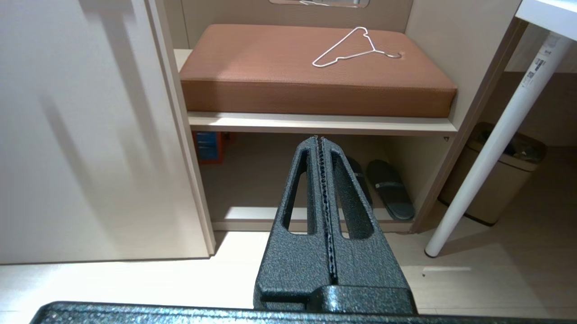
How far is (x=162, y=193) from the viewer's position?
70.8 cm

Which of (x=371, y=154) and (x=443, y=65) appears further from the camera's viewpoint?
(x=371, y=154)

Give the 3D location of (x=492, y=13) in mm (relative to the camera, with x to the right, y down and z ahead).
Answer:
(424, -313, 609)

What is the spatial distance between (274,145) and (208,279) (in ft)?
1.93

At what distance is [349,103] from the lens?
733mm

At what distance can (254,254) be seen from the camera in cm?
91.2

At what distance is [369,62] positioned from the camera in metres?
0.79

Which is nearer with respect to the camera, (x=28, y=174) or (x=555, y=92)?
(x=28, y=174)

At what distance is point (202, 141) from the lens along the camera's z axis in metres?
1.05

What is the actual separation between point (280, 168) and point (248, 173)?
123 millimetres

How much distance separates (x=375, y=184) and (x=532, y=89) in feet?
1.78

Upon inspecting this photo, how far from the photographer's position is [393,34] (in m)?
1.01

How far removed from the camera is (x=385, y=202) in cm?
97.4

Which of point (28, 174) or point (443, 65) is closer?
point (28, 174)

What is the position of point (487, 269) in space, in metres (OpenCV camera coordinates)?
(0.613, 0.336, 0.901)

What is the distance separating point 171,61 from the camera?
20.85 inches

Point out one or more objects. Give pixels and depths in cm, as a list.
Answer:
- bin (500, 175): 91.3 cm
- cushion (279, 77): 70.3 cm
- table leg (500, 135): 63.2 cm

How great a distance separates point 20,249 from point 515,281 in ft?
4.74
